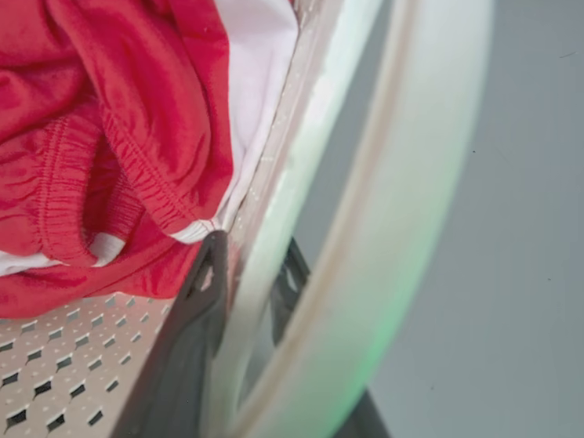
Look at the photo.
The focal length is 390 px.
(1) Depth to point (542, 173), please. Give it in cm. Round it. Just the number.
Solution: 45
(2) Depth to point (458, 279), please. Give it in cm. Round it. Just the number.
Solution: 45
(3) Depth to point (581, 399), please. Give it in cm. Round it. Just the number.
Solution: 46
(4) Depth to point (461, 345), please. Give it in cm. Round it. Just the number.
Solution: 45
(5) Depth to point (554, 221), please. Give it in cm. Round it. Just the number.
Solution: 46
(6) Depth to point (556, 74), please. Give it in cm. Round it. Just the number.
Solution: 45
